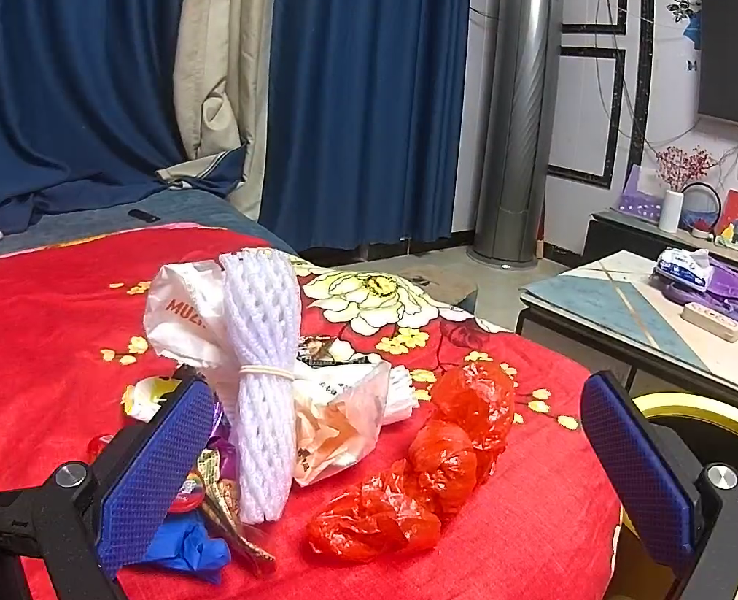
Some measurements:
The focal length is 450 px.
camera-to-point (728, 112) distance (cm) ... 149
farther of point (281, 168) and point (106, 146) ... point (281, 168)
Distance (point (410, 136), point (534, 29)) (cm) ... 94
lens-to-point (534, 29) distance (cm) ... 200
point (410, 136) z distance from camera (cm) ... 222
